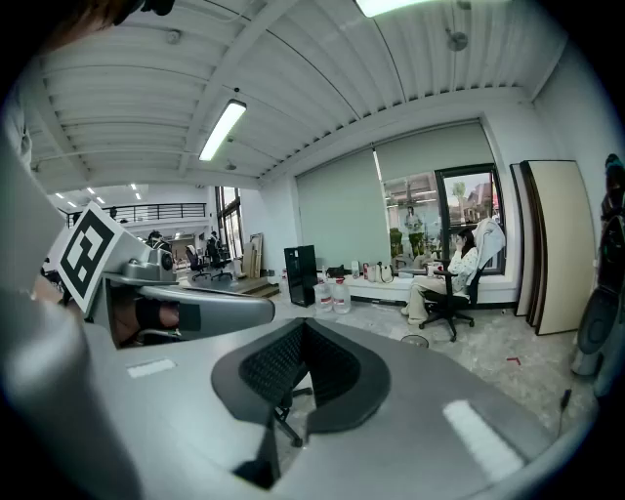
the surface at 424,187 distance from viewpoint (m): 1.76
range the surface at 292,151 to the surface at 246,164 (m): 1.03
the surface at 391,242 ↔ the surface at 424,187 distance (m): 1.01
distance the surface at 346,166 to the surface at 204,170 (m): 2.90
